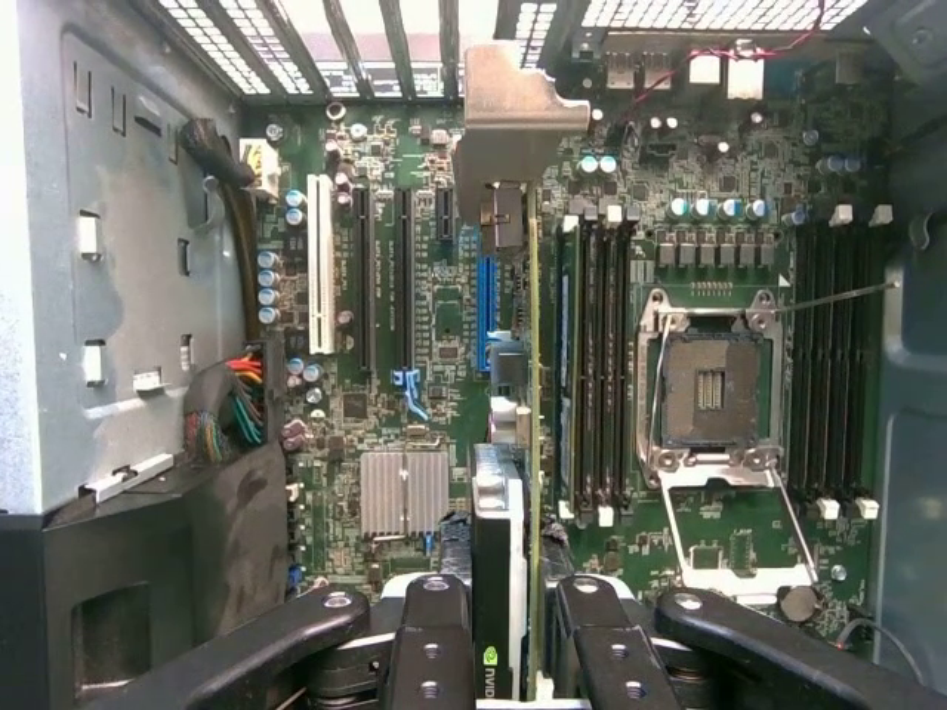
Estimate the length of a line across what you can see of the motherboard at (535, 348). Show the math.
Real span ≈ 30.5 cm
Opposite edges: (286, 348), (876, 348)
Span in pixels = 876 - 286 = 590 px
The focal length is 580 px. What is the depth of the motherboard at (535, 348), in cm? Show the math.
Depth = focal length · real span / span in pixels = 580 · 30.5 / 590 = 30.0 cm
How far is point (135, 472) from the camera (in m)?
0.19
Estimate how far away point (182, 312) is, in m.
0.23
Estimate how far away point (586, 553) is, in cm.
30.6
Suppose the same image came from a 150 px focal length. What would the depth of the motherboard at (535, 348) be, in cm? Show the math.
Depth = focal length · real span / span in pixels = 150 · 30.5 / 590 = 7.8 cm
